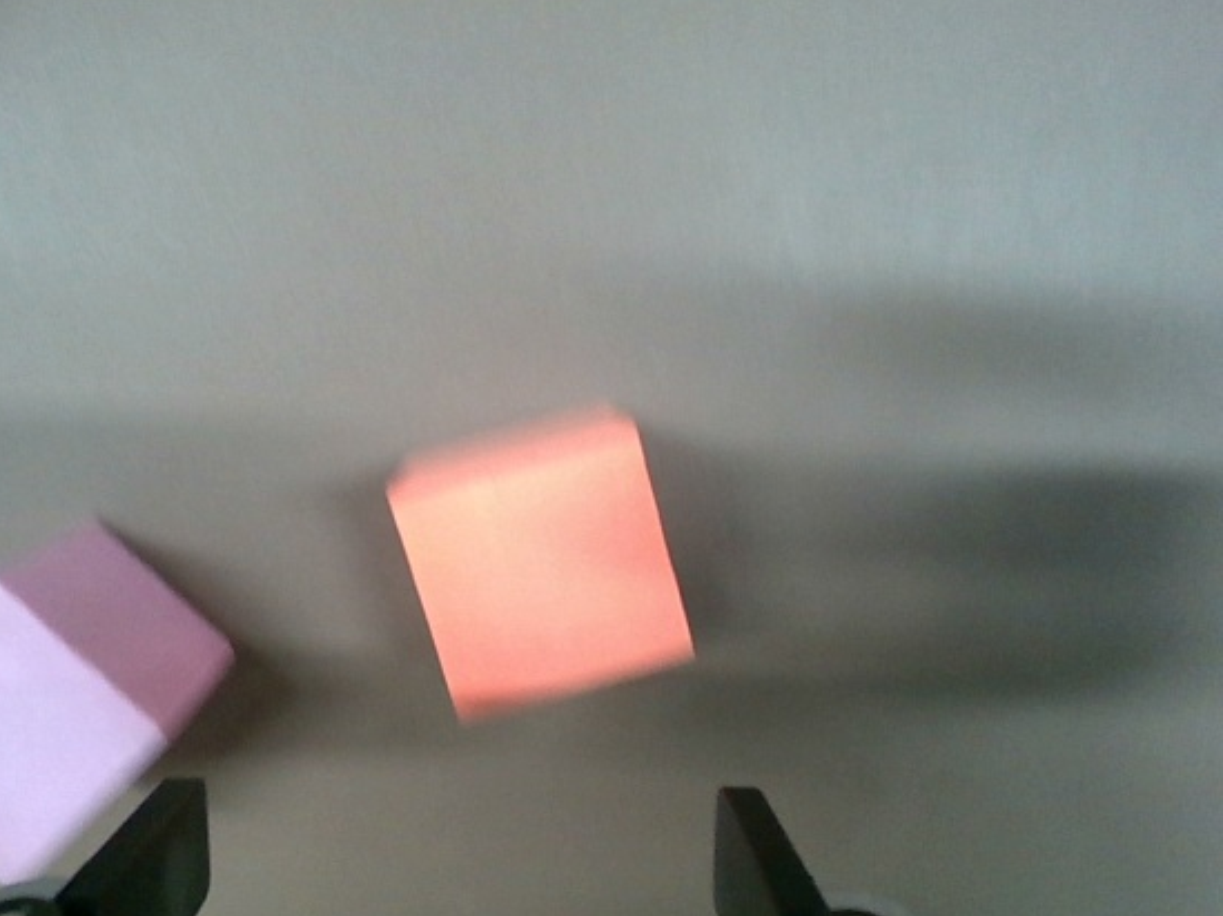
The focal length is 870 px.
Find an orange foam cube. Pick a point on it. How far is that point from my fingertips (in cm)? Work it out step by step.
Where the fingertips would meet: pixel (462, 828), depth ≈ 16.4 cm
Orange foam cube: pixel (540, 564), depth ≈ 21.0 cm
Forward = object depth - fingertip depth = 21.0 - 16.4 = 4.6 cm
Right of the fingertips ≈ 1.6 cm
Down from the fingertips ≈ -4.7 cm
Straight-line distance = √(forward² + right² + down²) = √(4.6² + 1.6² + (-4.7)²) = 6.8 cm
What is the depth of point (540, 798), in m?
0.285
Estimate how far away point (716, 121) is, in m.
0.244
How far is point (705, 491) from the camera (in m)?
0.266
